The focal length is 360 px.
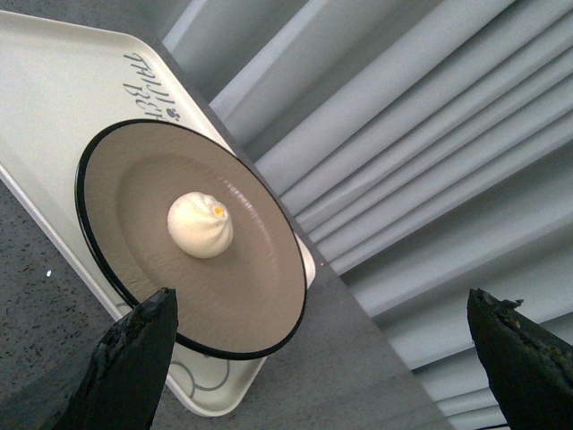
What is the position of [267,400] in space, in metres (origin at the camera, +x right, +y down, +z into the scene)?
(-0.017, 0.160, 0.312)

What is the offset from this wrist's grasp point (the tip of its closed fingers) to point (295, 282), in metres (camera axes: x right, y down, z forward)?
(0.000, 0.039, 0.245)

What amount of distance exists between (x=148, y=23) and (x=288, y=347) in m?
0.51

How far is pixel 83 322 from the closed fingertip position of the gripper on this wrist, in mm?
198

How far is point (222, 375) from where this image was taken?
28.1cm

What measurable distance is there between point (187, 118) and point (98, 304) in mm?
291

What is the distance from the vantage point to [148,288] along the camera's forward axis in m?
0.23

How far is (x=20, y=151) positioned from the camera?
26.1 cm

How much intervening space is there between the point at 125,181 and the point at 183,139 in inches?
3.37

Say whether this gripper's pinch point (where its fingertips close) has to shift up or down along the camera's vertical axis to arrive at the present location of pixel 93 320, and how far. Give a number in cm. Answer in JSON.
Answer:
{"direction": "down", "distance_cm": 4.5}

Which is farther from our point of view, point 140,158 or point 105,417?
point 140,158

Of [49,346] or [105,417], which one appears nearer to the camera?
[105,417]

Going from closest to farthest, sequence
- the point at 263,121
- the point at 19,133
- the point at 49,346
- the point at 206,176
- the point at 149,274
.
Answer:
the point at 49,346, the point at 149,274, the point at 19,133, the point at 206,176, the point at 263,121

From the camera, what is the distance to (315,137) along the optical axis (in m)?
0.47

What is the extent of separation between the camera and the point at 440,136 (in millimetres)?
419

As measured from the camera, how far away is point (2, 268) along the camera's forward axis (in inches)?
8.48

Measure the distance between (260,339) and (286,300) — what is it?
0.199 ft

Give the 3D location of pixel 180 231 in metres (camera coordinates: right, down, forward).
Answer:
(-0.083, 0.009, 0.277)

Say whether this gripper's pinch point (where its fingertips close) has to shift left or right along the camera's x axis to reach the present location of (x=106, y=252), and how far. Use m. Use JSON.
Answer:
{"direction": "left", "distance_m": 0.118}

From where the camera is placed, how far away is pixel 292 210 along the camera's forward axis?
0.53m

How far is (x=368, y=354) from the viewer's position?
49.2 cm

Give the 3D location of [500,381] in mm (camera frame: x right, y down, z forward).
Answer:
(52, 39, 86)

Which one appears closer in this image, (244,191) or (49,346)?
(49,346)

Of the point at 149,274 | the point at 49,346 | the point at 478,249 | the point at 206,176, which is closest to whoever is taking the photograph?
the point at 49,346

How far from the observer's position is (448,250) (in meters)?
0.47

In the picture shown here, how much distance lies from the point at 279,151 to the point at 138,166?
24.9 cm

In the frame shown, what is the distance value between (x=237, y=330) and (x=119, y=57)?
367mm
